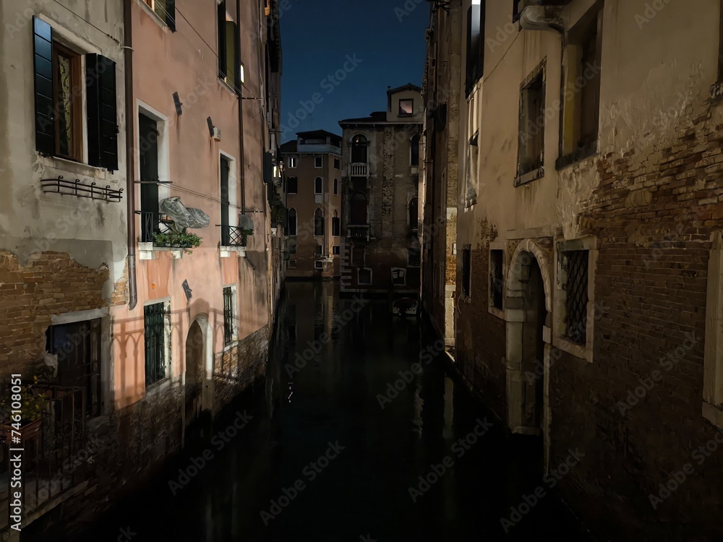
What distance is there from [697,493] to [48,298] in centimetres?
604

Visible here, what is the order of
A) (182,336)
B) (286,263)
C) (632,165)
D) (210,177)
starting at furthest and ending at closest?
(286,263), (210,177), (182,336), (632,165)

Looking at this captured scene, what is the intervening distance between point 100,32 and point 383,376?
32.4 feet

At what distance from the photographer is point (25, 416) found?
421cm

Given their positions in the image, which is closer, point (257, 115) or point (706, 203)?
point (706, 203)

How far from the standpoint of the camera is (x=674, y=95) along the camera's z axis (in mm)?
3799

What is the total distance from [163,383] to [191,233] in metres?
2.47

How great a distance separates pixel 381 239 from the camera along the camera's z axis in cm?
2956

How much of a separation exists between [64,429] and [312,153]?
37.8 meters

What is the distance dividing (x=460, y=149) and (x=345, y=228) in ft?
56.5

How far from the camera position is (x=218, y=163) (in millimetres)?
9383

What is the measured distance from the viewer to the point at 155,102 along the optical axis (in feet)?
22.0

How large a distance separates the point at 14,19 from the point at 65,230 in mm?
1999

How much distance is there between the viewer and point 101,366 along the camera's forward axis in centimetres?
550

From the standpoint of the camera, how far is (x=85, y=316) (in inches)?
204

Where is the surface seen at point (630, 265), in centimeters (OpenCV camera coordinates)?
(258, -5, 443)

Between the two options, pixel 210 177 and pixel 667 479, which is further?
pixel 210 177

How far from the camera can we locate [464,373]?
1163 centimetres

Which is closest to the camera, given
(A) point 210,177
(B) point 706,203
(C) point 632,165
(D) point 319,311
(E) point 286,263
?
(B) point 706,203

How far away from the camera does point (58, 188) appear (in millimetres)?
4680

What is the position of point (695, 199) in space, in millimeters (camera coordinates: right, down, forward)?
(2583, -551, 3574)

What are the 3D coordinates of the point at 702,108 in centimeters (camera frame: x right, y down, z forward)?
(258, -123, 349)

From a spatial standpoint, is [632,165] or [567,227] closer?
[632,165]
